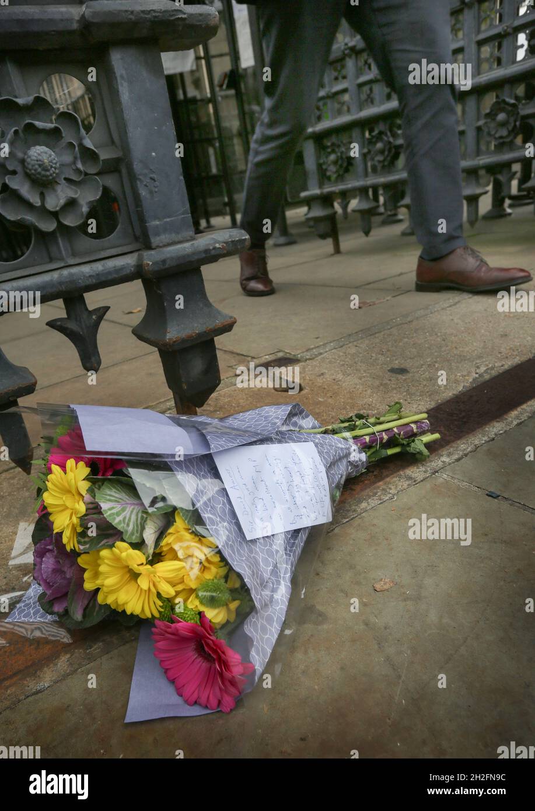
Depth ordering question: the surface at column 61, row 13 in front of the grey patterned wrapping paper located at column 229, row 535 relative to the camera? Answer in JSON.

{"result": false}

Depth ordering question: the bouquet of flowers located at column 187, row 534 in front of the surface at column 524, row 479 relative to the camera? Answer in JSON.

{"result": true}

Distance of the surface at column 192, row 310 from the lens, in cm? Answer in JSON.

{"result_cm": 100.5}

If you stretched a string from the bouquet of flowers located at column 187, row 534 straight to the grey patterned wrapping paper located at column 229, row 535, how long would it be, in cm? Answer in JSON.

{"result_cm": 4.1}

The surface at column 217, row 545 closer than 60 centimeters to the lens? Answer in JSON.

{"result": false}

